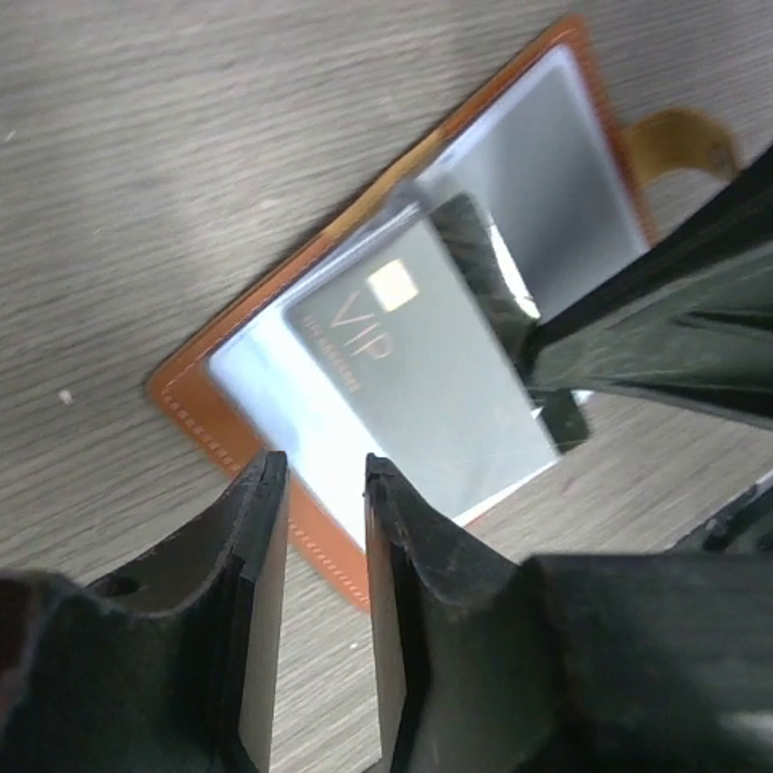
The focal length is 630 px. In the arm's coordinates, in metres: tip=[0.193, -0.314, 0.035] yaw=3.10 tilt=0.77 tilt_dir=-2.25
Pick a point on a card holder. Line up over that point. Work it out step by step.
Card holder: pixel (260, 379)
Spot straight below the gripper: (287, 441)
Gap right in the image ≈ -0.007 m
Gap up in the image ≈ 0.018 m
Image right, in the arm's axes = (cos(yaw), sin(yaw)) = (cos(3.10), sin(3.10)) = (-0.999, 0.042)
Image up, in the arm's axes = (-sin(yaw), cos(yaw)) = (-0.042, -0.999)
Move = gap right × image right + gap up × image up = -0.007 × (-0.999, 0.042) + 0.018 × (-0.042, -0.999) = (0.006, -0.018) m
Target = tip + move = (0.193, -0.314) + (0.006, -0.018) = (0.199, -0.332) m
Length of the move = √(0.006² + (-0.018)²) = 0.019 m
Already lined up (within 0.02 m)? 0.019 < 0.02, so yes
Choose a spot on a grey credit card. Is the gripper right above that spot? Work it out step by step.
Grey credit card: pixel (395, 329)
Spot straight below the gripper: (287, 441)
Gap right in the image ≈ 0.025 m
Gap up in the image ≈ 0.029 m
Image right, in the arm's axes = (cos(yaw), sin(yaw)) = (cos(3.10), sin(3.10)) = (-0.999, 0.042)
Image up, in the arm's axes = (-sin(yaw), cos(yaw)) = (-0.042, -0.999)
Move = gap right × image right + gap up × image up = 0.025 × (-0.999, 0.042) + 0.029 × (-0.042, -0.999) = (-0.026, -0.028) m
Target = tip + move = (0.193, -0.314) + (-0.026, -0.028) = (0.167, -0.342) m
Length of the move = √((-0.026)² + (-0.028)²) = 0.038 m
Lined up (within 0.02 m)? 0.038 ≥ 0.02, so no
